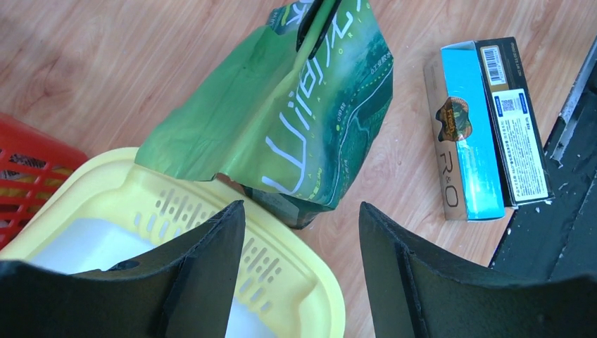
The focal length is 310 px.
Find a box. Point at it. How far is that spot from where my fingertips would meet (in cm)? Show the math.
Where the fingertips would meet: at (301, 207), depth ≈ 14.9 cm
Box: at (486, 134), depth ≈ 31.6 cm
Ahead = object depth - fingertip depth = 31.6 - 14.9 = 16.7 cm
Right of the fingertips ≈ 19.2 cm
Down from the fingertips ≈ -5.7 cm
Total distance = √(ahead² + right² + down²) = √(16.7² + 19.2² + (-5.7)²) = 26.1 cm
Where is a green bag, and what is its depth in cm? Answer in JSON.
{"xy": [277, 123], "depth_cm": 15.8}
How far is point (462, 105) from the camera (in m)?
0.321
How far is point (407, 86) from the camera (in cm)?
37.2
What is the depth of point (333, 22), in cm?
19.2
